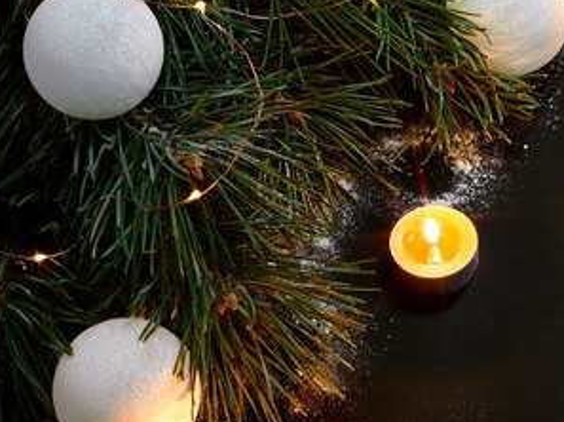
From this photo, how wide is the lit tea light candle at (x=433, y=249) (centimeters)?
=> 4.1 cm
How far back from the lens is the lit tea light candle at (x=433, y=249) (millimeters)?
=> 1004 mm
